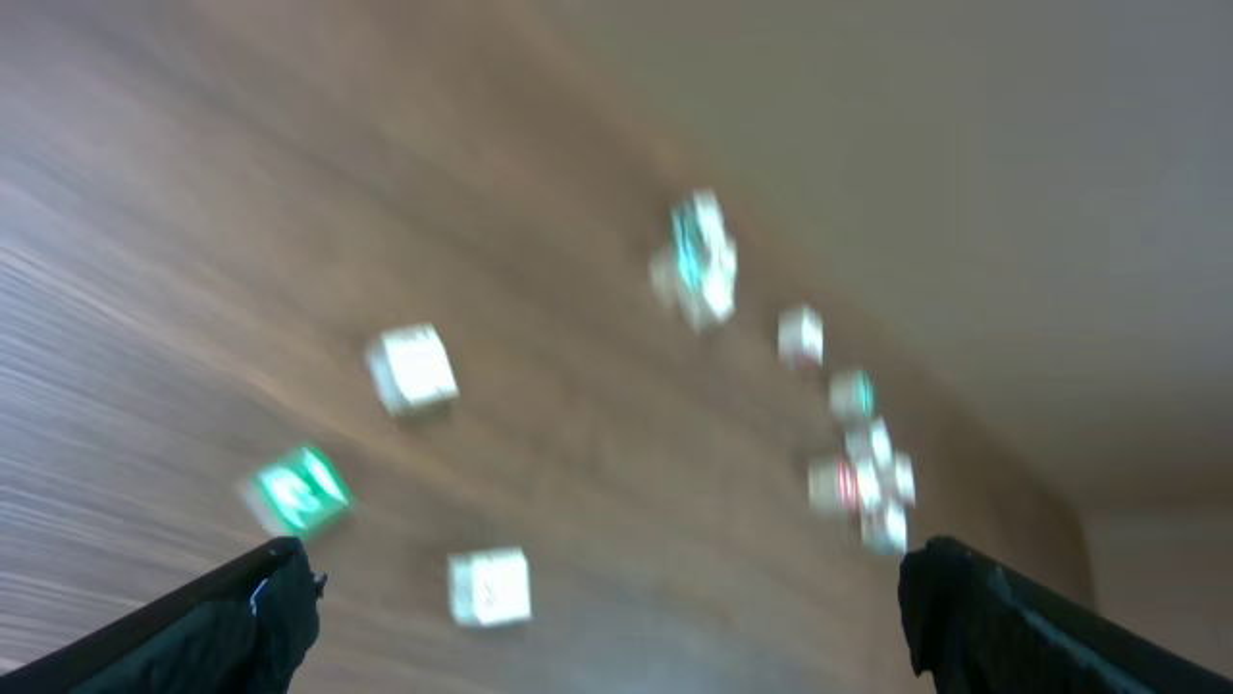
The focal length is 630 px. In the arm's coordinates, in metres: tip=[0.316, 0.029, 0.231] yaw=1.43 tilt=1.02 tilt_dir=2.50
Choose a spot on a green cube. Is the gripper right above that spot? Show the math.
Green cube: pixel (297, 492)
Going straight down, the gripper lands at: (270, 585)
Error right in the image ≈ -0.002 m
Error up in the image ≈ 0.037 m
Image right, in the arm's axes = (cos(yaw), sin(yaw)) = (cos(1.43), sin(1.43)) = (0.140, 0.990)
Image up, in the arm's axes = (-sin(yaw), cos(yaw)) = (-0.990, 0.140)
Move = error right × image right + error up × image up = -0.002 × (0.140, 0.990) + 0.037 × (-0.990, 0.140) = (-0.037, 0.003) m
Target = tip + move = (0.316, 0.029) + (-0.037, 0.003) = (0.279, 0.032) m
Distance to move = √((-0.037)² + 0.003²) = 0.037 m
Lined up (within 0.02 m)? 0.037 ≥ 0.02, so no
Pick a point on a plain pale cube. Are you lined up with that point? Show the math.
Plain pale cube: pixel (490, 575)
Going straight down, the gripper lands at: (270, 585)
Error right in the image ≈ 0.093 m
Error up in the image ≈ 0.007 m
Image right, in the arm's axes = (cos(yaw), sin(yaw)) = (cos(1.43), sin(1.43)) = (0.140, 0.990)
Image up, in the arm's axes = (-sin(yaw), cos(yaw)) = (-0.990, 0.140)
Move = error right × image right + error up × image up = 0.093 × (0.140, 0.990) + 0.007 × (-0.990, 0.140) = (0.006, 0.093) m
Target = tip + move = (0.316, 0.029) + (0.006, 0.093) = (0.322, 0.122) m
Distance to move = √(0.006² + 0.093²) = 0.093 m
Lined up (within 0.02 m)? 0.093 ≥ 0.02, so no
